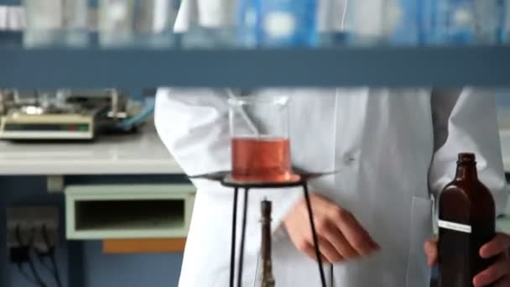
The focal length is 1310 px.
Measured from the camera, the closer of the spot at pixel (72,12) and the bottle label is the spot at pixel (72,12).
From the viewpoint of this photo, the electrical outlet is 3.75 meters away.
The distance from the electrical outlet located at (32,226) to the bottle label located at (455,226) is 2.12 meters.
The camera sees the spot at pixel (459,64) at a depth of 1.27 meters.
